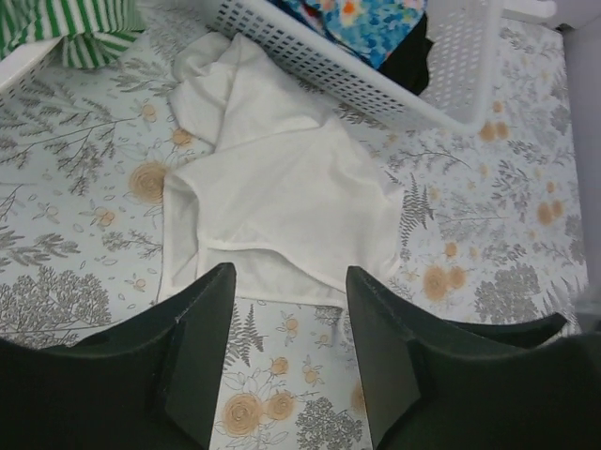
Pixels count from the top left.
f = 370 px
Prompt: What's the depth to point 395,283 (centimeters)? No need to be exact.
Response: It's 46 centimeters away.

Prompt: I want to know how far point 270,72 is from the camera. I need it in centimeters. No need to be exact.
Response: Its depth is about 37 centimeters.

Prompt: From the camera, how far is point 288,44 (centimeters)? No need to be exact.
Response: Estimated at 35 centimeters.

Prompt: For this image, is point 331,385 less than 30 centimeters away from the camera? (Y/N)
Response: N

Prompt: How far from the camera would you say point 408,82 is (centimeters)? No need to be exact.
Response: It's roughly 45 centimeters from the lens.

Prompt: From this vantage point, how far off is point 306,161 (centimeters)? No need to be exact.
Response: Around 42 centimeters.

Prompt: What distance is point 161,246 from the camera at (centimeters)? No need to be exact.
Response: Approximately 34 centimeters.

